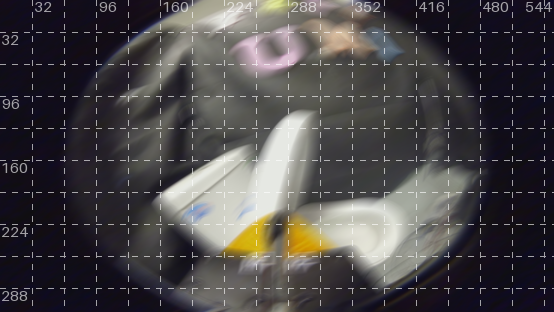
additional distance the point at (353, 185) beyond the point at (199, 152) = 14.8cm
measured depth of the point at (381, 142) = 59.5cm
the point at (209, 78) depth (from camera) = 53.2cm
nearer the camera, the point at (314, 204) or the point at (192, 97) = the point at (192, 97)
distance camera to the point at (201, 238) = 25.3cm
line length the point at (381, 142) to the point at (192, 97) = 100.9cm
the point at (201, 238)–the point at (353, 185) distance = 75.3cm
